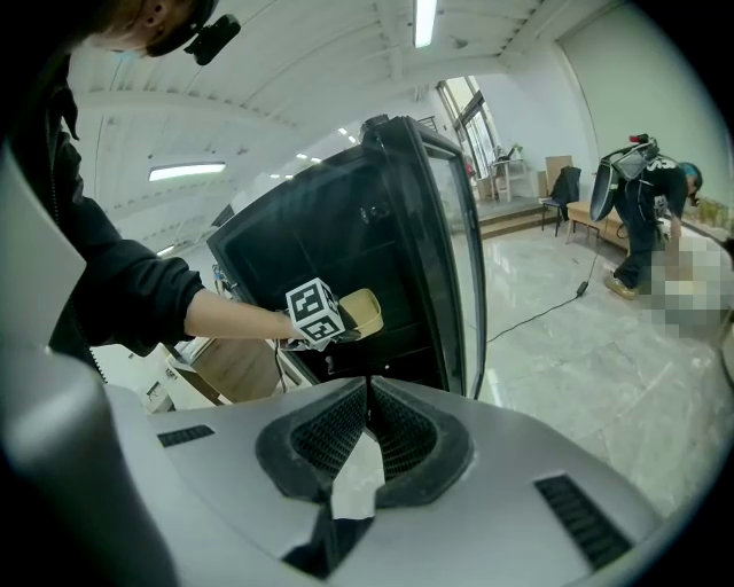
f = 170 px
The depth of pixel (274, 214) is 10.3 inches.
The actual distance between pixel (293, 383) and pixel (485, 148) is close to 257.1 inches.
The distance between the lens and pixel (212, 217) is 136.3 inches.
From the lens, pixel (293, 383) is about 50.4 inches away.
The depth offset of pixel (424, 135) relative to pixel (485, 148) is -127.5 inches.
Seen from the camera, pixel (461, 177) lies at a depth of 15.5 inches.
